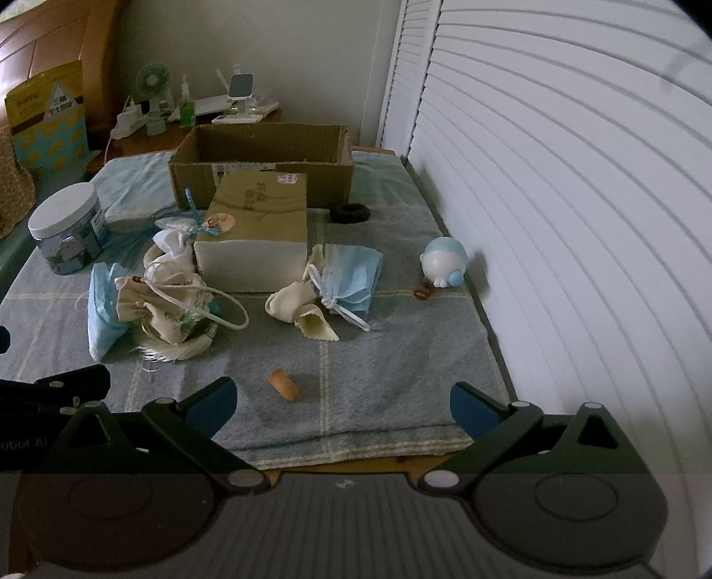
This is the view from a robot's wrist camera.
Is the round blue-and-white toy more than 3 cm in width?
Answer: yes
The round blue-and-white toy at 443,260 and the cardboard box at 317,151: distance? Report lengths in cm.
Answer: Around 28.2 cm, point to point.
